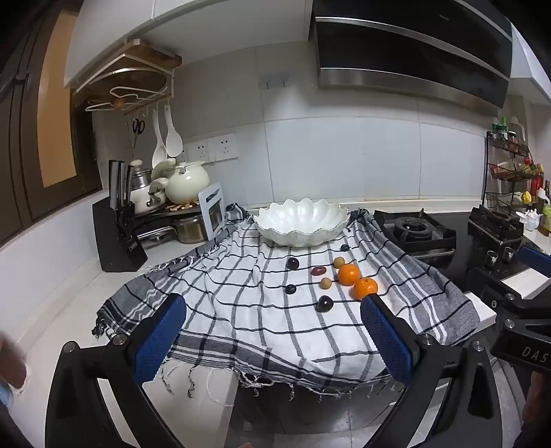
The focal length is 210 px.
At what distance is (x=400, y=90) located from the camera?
1.613 ft

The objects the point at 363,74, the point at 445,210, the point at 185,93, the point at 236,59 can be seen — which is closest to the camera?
the point at 363,74

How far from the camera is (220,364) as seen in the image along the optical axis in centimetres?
26.3

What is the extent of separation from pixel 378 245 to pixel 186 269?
498mm

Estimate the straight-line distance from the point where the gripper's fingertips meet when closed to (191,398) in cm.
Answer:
23.1

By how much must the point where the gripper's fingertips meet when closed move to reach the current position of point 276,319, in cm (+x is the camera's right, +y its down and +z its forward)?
(0.6, 11.1, 21.1)

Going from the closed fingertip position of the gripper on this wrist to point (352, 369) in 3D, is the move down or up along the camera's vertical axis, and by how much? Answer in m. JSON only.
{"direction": "down", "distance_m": 0.163}

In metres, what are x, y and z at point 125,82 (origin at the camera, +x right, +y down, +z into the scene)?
(-0.402, -0.412, 0.356)

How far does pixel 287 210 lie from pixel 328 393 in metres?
0.572

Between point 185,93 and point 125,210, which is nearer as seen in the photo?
point 125,210

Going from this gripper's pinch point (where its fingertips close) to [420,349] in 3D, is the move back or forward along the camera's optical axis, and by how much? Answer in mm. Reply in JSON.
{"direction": "back", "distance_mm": 71}

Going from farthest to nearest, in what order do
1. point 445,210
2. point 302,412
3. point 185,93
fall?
point 445,210 > point 185,93 > point 302,412

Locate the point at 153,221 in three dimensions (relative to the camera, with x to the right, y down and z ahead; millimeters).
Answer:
(-445, -46, 695)

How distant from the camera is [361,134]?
0.640 m

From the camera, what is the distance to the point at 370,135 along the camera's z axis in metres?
0.636

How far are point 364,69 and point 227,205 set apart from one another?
2.177 ft

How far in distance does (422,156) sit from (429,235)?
1.282 ft

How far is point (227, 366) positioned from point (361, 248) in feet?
1.354

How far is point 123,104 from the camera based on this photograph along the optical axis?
0.435 metres

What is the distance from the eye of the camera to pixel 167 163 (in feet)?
1.822

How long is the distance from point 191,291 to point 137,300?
0.147m

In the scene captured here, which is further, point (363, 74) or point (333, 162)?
point (333, 162)

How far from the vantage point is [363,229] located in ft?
1.977

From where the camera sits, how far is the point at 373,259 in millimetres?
444

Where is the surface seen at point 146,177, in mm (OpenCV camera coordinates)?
(-445, -200, 632)

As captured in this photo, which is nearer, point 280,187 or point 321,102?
point 321,102

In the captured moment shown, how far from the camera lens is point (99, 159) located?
0.579m
